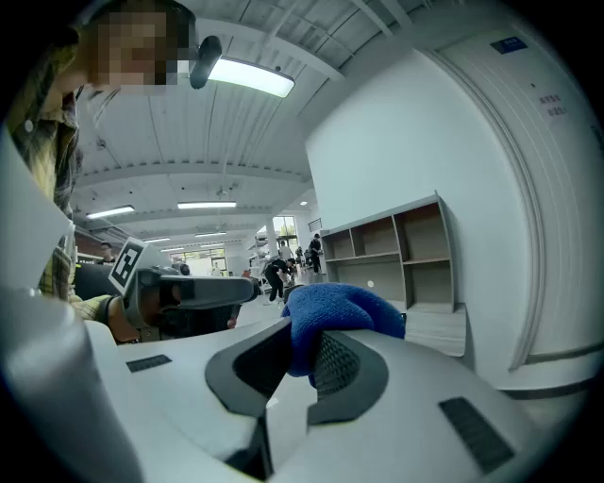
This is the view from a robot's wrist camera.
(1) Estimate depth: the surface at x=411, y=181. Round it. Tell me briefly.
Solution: Close to 0.7m.
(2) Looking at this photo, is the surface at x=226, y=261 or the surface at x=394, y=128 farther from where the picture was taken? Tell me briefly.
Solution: The more distant is the surface at x=226, y=261.
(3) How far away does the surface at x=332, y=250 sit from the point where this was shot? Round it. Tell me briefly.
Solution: Its depth is about 1.3m.
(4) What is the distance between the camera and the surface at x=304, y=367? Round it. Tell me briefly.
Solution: It's about 0.1m away.
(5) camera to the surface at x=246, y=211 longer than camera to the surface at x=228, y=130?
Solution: yes
